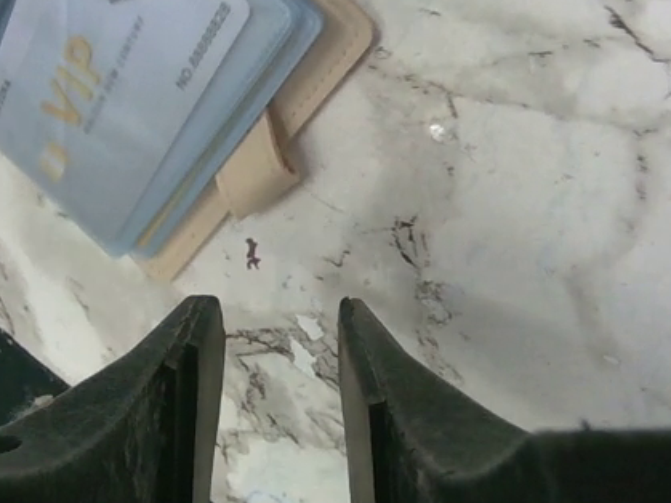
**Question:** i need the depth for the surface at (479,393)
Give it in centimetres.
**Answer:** Approximately 18.2 cm.

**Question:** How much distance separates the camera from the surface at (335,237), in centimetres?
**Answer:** Roughly 18.4 cm from the viewpoint.

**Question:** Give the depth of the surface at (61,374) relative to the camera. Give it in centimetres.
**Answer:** Estimated at 25.0 cm.

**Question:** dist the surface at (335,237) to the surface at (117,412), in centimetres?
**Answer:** About 10.7 cm, straight-line.

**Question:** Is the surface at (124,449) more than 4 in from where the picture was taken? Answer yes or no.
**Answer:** No.

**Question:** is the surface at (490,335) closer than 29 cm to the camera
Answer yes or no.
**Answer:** Yes.

